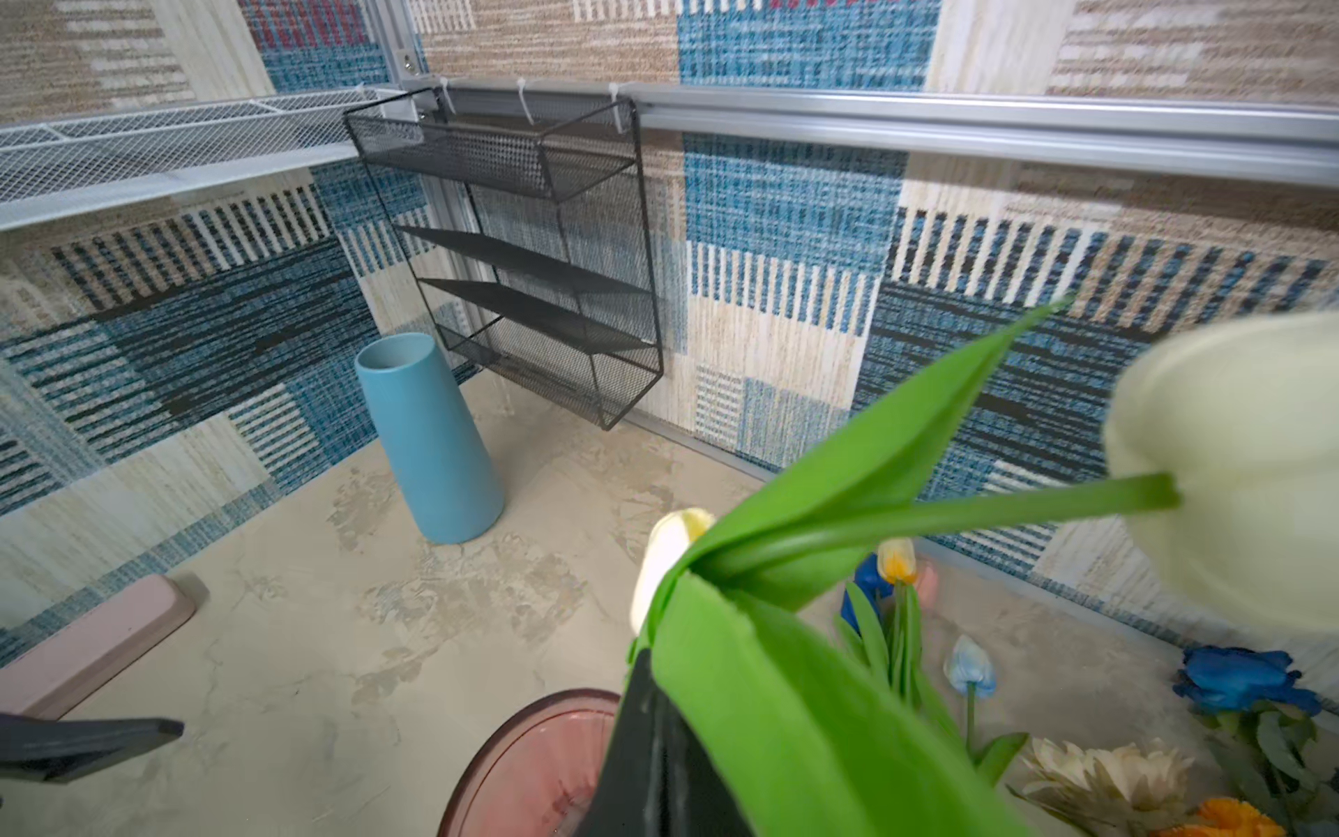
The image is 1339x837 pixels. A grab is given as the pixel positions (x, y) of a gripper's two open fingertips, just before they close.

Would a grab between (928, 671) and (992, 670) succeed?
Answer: Yes

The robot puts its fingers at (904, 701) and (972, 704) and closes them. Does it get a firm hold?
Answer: No

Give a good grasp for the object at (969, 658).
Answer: [[937, 689], [999, 684]]

